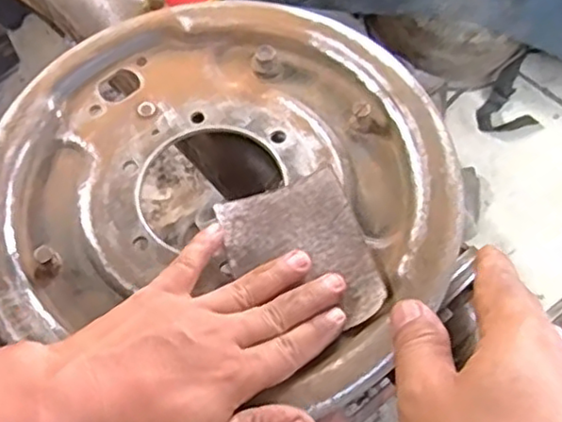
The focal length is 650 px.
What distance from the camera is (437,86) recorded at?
872mm

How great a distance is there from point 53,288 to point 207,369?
0.136m

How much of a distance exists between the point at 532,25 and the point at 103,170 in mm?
584

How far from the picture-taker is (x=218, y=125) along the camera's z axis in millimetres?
441

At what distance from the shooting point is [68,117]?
0.447 metres

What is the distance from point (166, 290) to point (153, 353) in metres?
0.047

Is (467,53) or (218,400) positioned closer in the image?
(218,400)

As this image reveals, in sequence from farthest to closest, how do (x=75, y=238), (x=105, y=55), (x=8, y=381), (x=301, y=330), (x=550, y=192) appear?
(x=550, y=192)
(x=105, y=55)
(x=75, y=238)
(x=301, y=330)
(x=8, y=381)

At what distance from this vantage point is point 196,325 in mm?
326

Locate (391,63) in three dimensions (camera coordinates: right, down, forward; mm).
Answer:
(73, -97, 441)

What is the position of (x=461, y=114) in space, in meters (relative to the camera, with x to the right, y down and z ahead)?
(0.235, -0.125, 0.867)

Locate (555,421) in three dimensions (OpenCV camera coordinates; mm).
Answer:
(85, 66, 204)

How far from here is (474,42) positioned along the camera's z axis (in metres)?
0.817

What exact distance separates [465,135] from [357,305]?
54.1 cm

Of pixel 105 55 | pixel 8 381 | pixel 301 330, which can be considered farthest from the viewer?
pixel 105 55

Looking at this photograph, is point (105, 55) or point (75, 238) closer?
point (75, 238)

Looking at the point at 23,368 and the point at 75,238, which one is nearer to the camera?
the point at 23,368

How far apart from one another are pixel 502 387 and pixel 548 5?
0.692 metres

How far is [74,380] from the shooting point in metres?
0.285

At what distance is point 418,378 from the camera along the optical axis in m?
0.241

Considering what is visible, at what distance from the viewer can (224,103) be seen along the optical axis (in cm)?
44.8

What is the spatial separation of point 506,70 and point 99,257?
653 mm

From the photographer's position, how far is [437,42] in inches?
32.63
